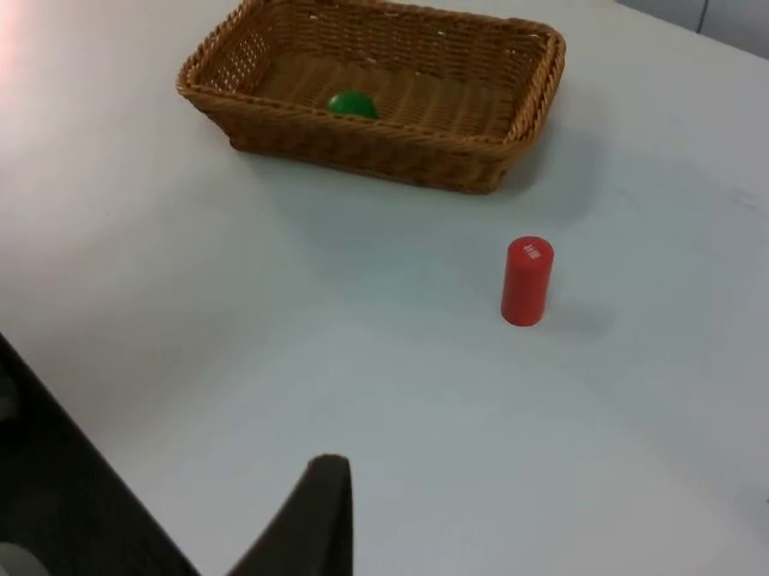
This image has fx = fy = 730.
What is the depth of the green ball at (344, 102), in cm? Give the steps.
Real size ≈ 3.8 cm
Opposite edges: (329, 100), (374, 106)
Apparent size = √((374 - 329)² + (106 - 100)²) = 45 px
Depth = focal length · real size / apparent size = 730 · 3.8 / 45 = 61.6 cm
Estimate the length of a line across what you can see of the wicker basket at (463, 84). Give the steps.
Real size ≈ 29.3 cm
Opposite edges: (189, 58), (545, 114)
Apparent size = √((545 - 189)² + (114 - 58)²) = 360 px
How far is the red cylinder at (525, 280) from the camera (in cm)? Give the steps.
Real size ≈ 2.7 cm
Opposite edges: (505, 278), (548, 283)
Apparent size = √((548 - 505)² + (283 - 278)²) = 43 px
Depth = focal length · real size / apparent size = 730 · 2.7 / 43 = 45.8 cm
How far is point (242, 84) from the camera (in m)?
0.661
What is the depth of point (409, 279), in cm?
53.5
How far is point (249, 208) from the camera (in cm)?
59.2
